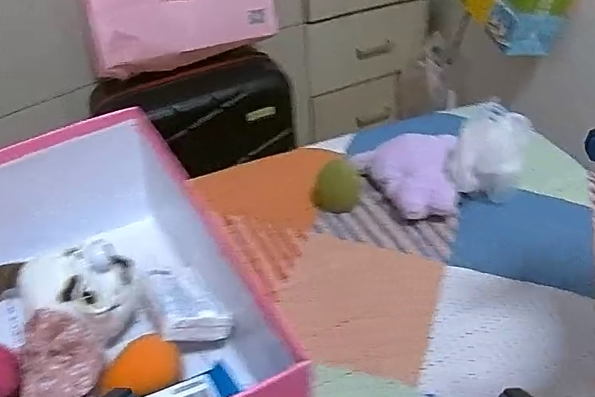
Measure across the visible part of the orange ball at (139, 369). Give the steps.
True size ≈ 3.3 cm
Endpoints: (128, 344), (149, 393)
Apparent size = √((149 - 128)² + (393 - 344)²) = 53 px
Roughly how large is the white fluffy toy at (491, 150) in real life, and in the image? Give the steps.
True size ≈ 7.5 cm
Endpoints: (478, 192), (504, 109)
Apparent size = √((504 - 478)² + (192 - 109)²) = 87 px
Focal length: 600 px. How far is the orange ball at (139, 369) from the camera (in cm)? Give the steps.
Depth = focal length · true size / apparent size = 600 · 3.3 / 53 = 37.4 cm
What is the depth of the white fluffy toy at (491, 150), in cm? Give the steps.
Depth = focal length · true size / apparent size = 600 · 7.5 / 87 = 51.7 cm
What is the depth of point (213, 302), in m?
0.391
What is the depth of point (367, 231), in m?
0.503
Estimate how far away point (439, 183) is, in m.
0.497
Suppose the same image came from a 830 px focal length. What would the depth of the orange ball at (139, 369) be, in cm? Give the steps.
Depth = focal length · true size / apparent size = 830 · 3.3 / 53 = 51.7 cm
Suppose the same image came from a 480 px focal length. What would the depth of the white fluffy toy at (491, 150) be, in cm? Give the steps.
Depth = focal length · true size / apparent size = 480 · 7.5 / 87 = 41.4 cm
